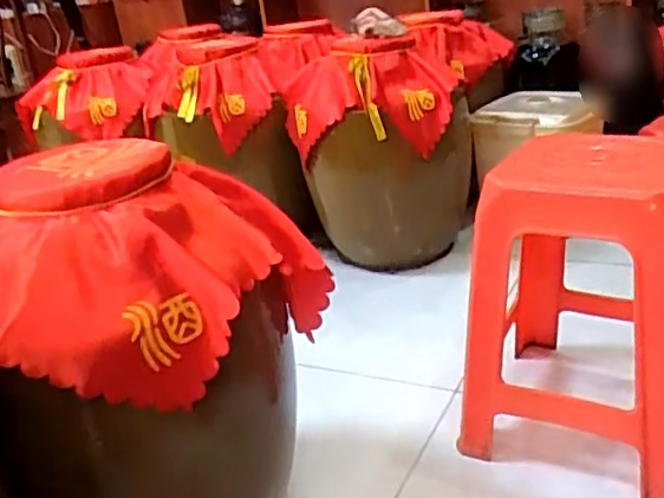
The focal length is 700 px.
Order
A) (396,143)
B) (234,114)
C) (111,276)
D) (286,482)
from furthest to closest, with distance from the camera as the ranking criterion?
(234,114) > (396,143) > (286,482) > (111,276)

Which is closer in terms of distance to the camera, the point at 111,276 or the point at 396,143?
the point at 111,276

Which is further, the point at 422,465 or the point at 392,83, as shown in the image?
the point at 392,83

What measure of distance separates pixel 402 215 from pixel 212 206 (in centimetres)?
85.7

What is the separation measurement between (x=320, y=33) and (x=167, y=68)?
0.467m

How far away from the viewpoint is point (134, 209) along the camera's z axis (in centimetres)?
76.2

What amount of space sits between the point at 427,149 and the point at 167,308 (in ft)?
3.107

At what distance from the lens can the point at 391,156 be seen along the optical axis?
1542 millimetres

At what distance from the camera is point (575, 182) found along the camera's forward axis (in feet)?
3.027

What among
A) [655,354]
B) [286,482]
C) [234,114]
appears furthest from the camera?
[234,114]

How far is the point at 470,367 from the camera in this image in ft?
3.374

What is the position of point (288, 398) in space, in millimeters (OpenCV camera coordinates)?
(-61, 215, 1018)

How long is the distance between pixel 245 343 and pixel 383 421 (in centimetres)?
51.7

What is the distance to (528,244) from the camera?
121.1 cm

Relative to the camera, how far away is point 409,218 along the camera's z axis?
165.9 cm

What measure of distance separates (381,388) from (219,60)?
2.656 ft

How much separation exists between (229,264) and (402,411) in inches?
24.59

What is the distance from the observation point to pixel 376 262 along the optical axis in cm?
172.4

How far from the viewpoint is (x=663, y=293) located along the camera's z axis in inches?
34.39

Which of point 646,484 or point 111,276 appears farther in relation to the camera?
point 646,484

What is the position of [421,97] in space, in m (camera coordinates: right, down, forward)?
(0.194, -0.328, 1.505)

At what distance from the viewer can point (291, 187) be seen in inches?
68.41

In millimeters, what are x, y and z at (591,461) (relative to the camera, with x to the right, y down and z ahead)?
(393, 322, 1040)
